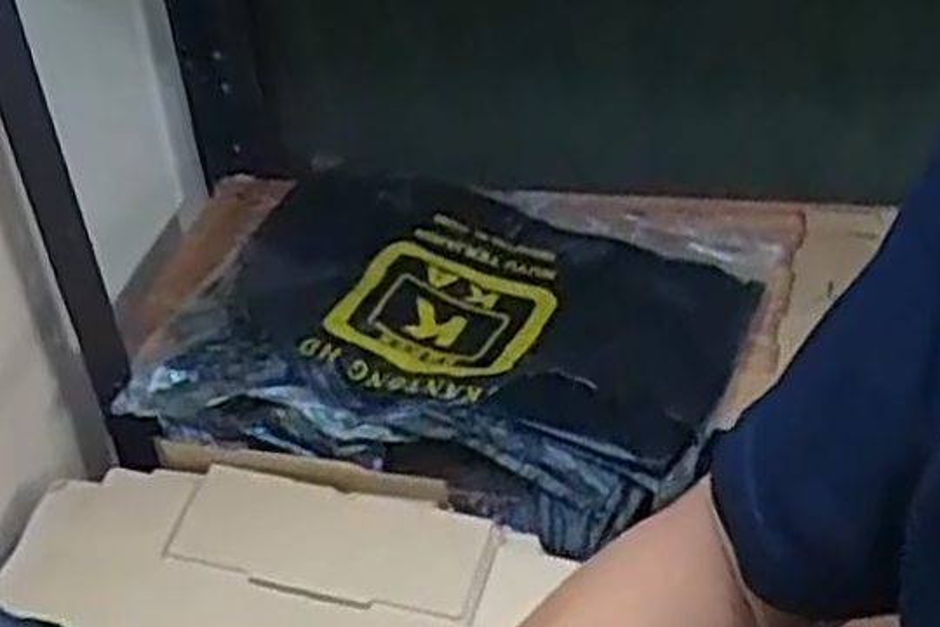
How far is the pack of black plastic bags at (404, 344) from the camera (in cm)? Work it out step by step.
Edge pixels: (167, 267), (714, 437)
True size ≈ 44.0 cm
Apparent size = √((714 − 167)² + (437 − 267)²) = 573 px
Focal length ≈ 1160 px
Depth = focal length × true size ÷ apparent size = 1160 × 44.0 ÷ 573 = 89.1 cm
